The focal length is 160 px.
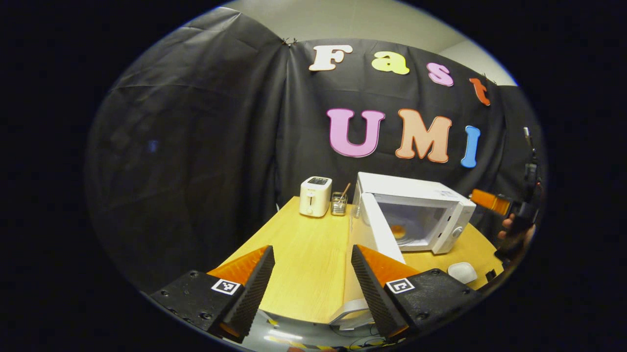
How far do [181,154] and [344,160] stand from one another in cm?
76.4

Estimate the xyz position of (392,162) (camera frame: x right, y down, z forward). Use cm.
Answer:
(42.7, -10.3, 76.6)

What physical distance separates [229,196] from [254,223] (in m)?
0.297

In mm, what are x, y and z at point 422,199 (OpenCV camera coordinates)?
(304, 64, 355)

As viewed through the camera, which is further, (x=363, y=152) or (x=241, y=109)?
(x=363, y=152)

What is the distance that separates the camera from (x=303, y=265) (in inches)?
15.19

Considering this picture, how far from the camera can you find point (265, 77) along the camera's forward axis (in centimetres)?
65.6

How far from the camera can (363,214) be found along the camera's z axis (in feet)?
1.003

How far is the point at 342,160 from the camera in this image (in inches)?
33.49

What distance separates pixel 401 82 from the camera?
631mm

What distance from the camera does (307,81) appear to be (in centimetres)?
78.0

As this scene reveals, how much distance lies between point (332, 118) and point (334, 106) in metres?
0.077

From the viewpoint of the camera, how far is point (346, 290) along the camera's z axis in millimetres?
267

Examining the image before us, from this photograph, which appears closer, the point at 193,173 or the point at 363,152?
the point at 193,173

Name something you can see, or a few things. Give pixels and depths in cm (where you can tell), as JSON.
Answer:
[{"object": "small wire holder", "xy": [338, 202]}, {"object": "white toaster", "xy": [315, 196], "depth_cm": 64.4}, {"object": "white microwave oven", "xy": [416, 196], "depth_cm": 36.2}]

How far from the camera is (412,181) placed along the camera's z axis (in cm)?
52.7

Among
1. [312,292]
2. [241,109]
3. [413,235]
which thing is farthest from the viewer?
[241,109]

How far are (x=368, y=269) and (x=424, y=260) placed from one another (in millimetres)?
512
